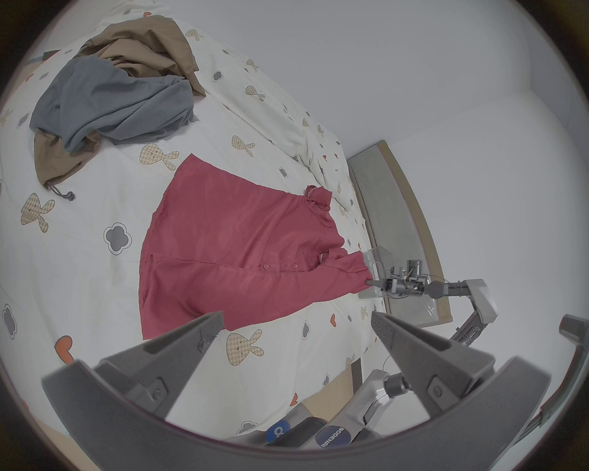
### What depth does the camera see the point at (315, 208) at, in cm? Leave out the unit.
58.0

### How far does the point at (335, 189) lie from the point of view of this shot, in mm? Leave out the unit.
757

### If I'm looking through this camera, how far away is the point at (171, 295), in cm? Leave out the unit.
18.8

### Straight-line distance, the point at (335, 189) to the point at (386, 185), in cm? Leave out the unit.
67.2

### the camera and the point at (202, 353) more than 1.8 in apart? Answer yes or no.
Yes.

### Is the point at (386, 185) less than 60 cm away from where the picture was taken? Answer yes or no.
No.

